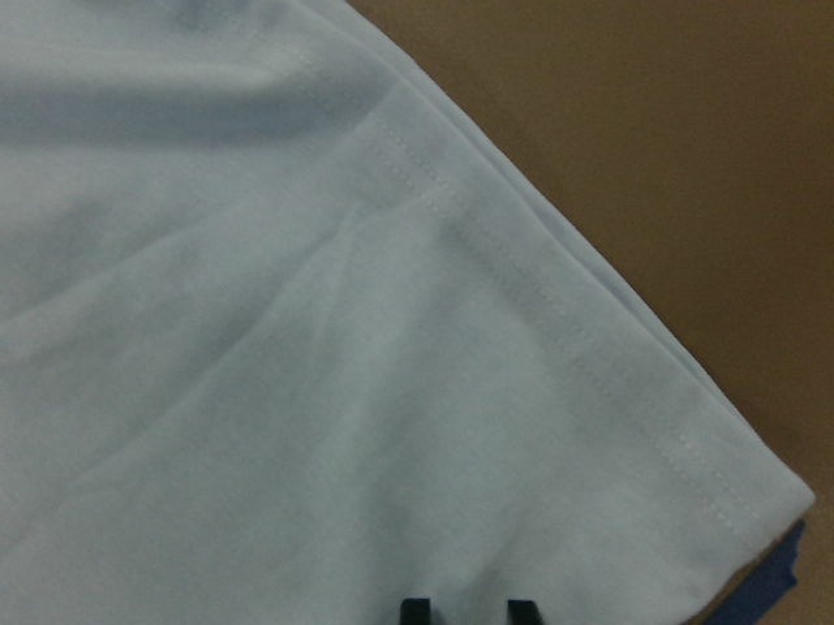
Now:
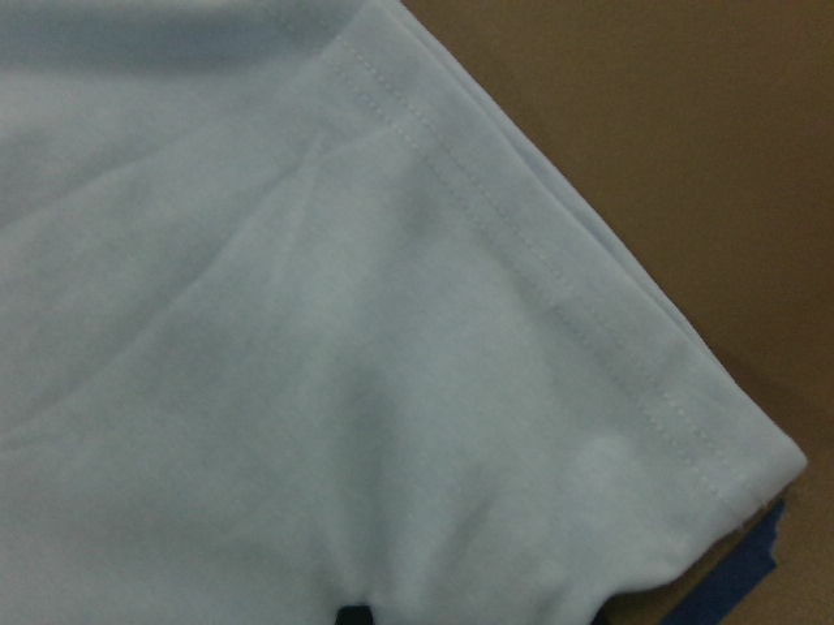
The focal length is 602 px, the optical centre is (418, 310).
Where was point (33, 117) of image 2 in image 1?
[92, 189]
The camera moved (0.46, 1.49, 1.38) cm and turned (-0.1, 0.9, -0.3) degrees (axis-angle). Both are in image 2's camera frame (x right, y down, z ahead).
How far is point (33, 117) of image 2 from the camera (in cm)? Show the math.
In image 1: (92, 189)
Lens distortion: small
Without the rotation = (92, 189) rotated by (0.1, -0.9, 0.3) degrees = (80, 185)
Parallax in y = 185 − 117 = 68 px
Pixels from centre = 185 − 310 = -125 px
Depth = (focal length × move down − pixels from centre × move ahead) / parallax = (602 × 1.49 − (-125) × 1.38) / 68 = (896.98 − (-172.5)) / 68 = 1069.48 / 68 = 15.7 cm
